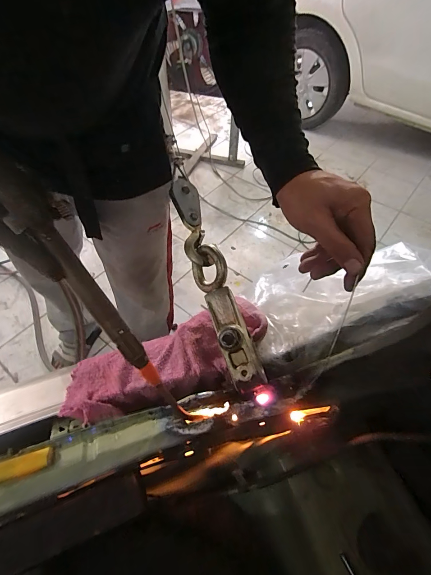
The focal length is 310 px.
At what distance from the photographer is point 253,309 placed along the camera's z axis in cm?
49.3

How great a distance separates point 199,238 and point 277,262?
1.13 metres

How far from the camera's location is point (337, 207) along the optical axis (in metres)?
0.30

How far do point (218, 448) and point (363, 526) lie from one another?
0.793 ft

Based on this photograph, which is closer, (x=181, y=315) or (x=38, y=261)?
(x=38, y=261)

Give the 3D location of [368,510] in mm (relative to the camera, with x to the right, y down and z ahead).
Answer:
(236, 344, 477)

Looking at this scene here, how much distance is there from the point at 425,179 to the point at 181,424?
2.28 metres

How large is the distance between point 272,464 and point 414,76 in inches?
82.97

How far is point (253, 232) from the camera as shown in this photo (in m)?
1.65

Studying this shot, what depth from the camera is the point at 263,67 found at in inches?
13.35

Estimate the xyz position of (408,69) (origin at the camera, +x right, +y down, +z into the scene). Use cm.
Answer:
(105.4, -119.2, 169.0)

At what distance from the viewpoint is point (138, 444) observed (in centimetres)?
36.1

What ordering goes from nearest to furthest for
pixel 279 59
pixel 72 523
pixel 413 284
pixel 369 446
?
pixel 279 59
pixel 72 523
pixel 413 284
pixel 369 446

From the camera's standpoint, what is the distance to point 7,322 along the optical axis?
1.30 m

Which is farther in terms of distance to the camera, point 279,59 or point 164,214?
point 164,214

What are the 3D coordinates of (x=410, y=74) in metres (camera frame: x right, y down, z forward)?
(1.068, -1.170, 1.697)

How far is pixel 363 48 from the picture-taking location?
1.75 metres

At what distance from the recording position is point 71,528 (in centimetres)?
36.7

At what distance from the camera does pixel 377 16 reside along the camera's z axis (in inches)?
64.60

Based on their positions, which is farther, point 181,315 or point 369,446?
point 181,315

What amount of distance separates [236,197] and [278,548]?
64.22 inches

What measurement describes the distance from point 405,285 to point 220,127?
235.8 cm

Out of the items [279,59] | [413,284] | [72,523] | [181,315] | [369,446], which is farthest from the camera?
[181,315]
